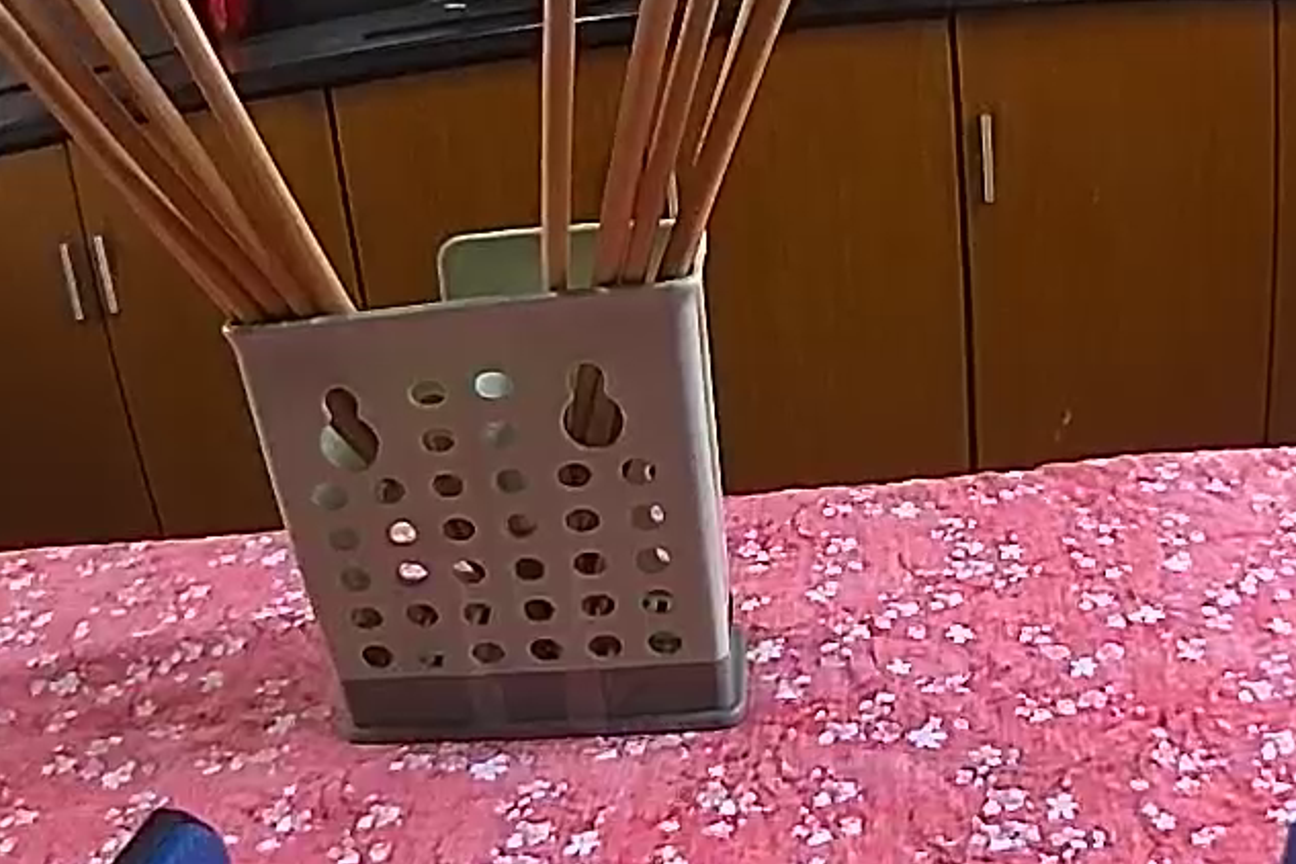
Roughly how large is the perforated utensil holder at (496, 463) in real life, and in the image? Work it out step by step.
Physical size ≈ 15.4 cm
Edges: (458, 241), (515, 735)
Apparent size = √((515 - 458)² + (735 - 241)²) = 497 px
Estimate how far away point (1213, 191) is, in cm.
150.4
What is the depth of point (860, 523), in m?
0.493
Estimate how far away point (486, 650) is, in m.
0.374
